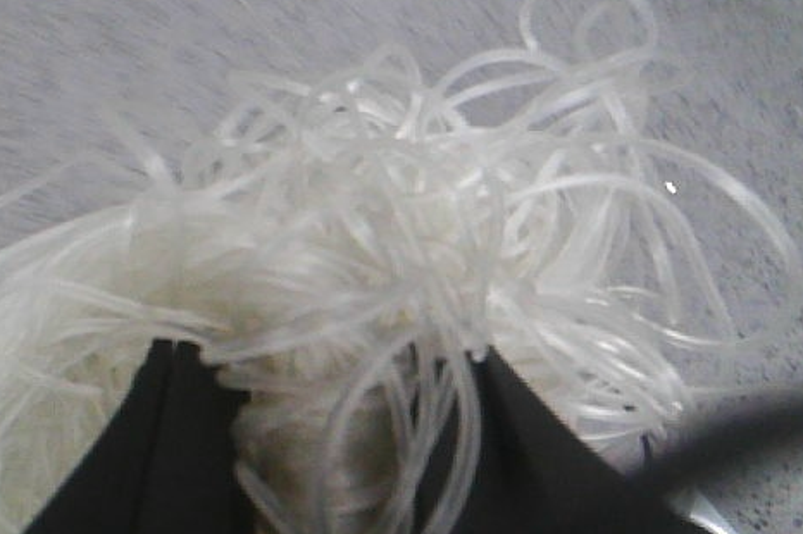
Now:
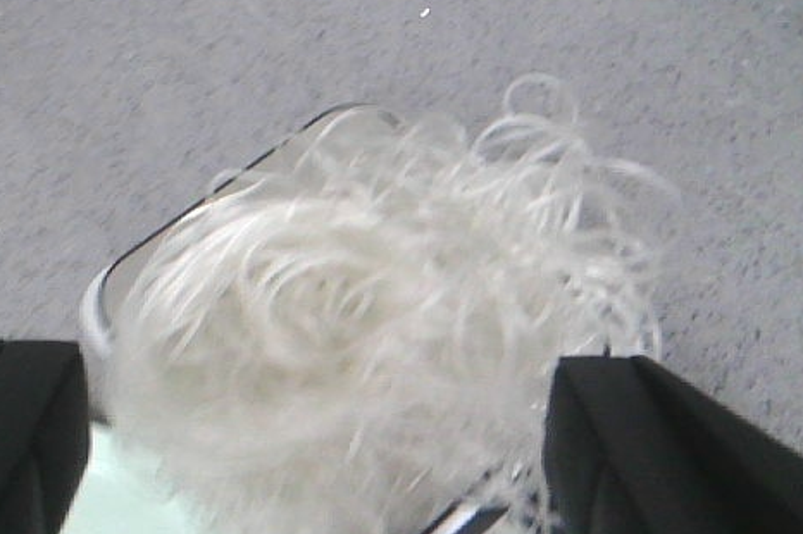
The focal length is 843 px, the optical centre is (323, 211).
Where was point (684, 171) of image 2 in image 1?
[727, 235]
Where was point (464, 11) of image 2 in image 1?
[467, 5]
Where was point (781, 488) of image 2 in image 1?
on the gripper
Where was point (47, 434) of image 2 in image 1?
on the gripper
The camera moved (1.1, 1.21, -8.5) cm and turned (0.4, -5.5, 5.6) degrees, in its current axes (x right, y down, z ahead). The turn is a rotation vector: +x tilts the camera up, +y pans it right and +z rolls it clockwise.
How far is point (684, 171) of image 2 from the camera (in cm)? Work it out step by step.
Match in image 1: (727, 235)
Lens distortion: small
With the camera's turn undone = (727, 235) rotated by (-0.4, 5.5, -5.6) degrees = (832, 197)
Disparity in x = 832 − 684 = 148 px
Pixels from centre = 832 − 323 = 509 px
Depth = (focal length × move right − pixels from centre × move ahead) ÷ disparity = (843 × 1.1 − 509 × (-8.5)) ÷ 148 = (927.3 − (-4326.5)) ÷ 148 = 5253.8 ÷ 148 = 35.5 cm
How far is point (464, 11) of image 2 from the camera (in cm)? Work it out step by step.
Match in image 1: (467, 5)
Lens distortion: small
With the camera's turn undone = (467, 5) rotated by (-0.4, 5.5, -5.6) degrees = (530, -10)
Disparity in x = 530 − 464 = 66 px
Pixels from centre = 530 − 323 = 207 px
Depth = (focal length × move right − pixels from centre × move ahead) ÷ disparity = (843 × 1.1 − 207 × (-8.5)) ÷ 66 = (927.3 − (-1759.5)) ÷ 66 = 2686.8 ÷ 66 = 40.7 cm
